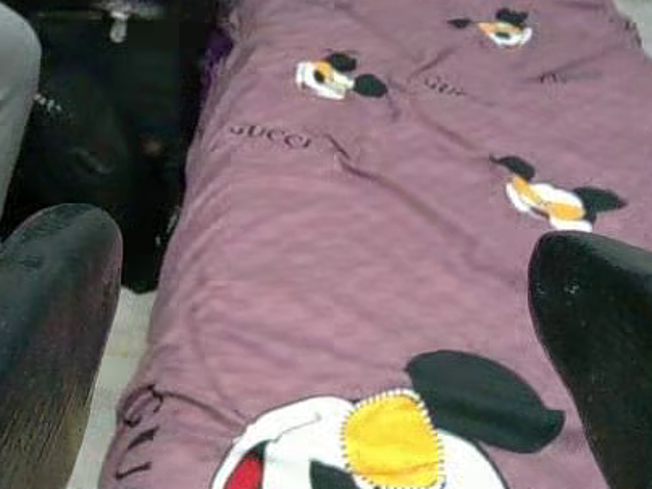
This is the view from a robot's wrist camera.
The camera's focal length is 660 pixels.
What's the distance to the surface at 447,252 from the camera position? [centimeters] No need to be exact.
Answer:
62
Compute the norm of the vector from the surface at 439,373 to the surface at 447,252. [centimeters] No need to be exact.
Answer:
14
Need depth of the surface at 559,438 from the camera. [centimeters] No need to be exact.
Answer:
47
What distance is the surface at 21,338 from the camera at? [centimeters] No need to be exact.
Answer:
6
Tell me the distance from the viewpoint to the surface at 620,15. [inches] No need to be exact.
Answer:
45
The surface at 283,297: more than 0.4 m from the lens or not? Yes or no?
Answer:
Yes.
